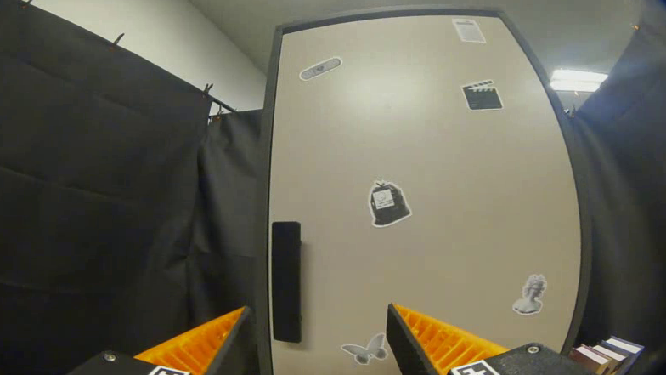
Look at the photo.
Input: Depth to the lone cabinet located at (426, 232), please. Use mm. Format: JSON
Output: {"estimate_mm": 265}
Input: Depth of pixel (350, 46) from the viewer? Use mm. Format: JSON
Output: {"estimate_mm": 350}
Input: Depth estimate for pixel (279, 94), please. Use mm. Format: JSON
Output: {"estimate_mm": 356}
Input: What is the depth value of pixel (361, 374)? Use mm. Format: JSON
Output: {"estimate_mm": 236}
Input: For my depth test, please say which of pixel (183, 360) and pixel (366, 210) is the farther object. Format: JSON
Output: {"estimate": "pixel (366, 210)"}
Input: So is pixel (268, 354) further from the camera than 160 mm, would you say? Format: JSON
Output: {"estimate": true}
